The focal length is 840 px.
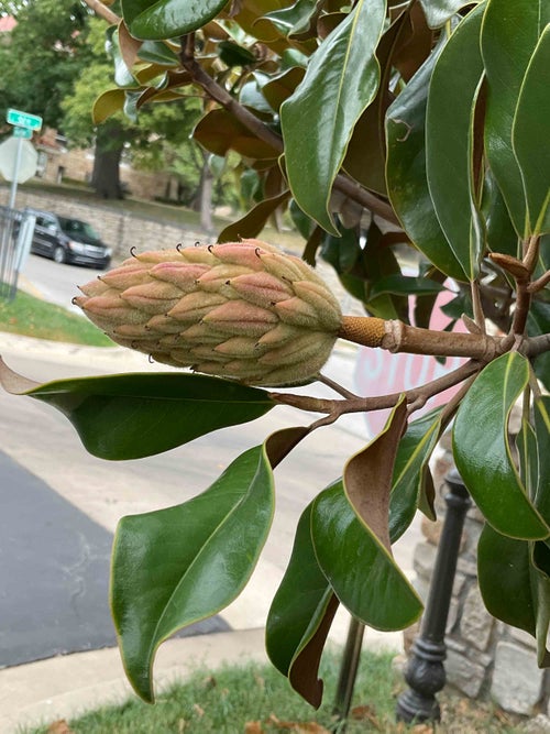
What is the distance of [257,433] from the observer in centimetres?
937

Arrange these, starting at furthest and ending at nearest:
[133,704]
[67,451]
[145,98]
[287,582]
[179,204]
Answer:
[179,204]
[67,451]
[133,704]
[145,98]
[287,582]

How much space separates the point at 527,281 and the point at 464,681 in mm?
3315

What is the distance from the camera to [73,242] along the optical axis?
22.9 m

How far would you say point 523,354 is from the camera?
2.82 feet

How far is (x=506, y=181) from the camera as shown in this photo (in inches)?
33.8

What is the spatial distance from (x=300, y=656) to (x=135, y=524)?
0.22 m

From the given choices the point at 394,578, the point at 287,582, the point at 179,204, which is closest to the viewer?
the point at 394,578

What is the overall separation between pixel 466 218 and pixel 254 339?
322 millimetres

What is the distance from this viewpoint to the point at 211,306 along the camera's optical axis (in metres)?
0.66

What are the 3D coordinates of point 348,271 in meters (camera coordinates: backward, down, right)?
(-1.74, -0.20, 0.15)

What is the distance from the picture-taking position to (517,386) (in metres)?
0.72

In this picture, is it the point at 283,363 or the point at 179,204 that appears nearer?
the point at 283,363

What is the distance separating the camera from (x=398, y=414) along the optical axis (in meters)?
0.73

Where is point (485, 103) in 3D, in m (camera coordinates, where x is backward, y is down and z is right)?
(-0.86, -0.27, 0.22)

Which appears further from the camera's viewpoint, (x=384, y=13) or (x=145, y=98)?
(x=145, y=98)

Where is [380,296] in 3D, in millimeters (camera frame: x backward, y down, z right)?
(-1745, -146, 218)

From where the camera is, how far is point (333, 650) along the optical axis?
178 inches

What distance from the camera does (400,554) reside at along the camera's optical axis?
6438mm

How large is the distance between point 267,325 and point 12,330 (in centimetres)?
1191

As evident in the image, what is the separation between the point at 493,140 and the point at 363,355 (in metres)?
4.33

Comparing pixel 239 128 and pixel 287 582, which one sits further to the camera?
pixel 239 128

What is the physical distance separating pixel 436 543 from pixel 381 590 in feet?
10.6
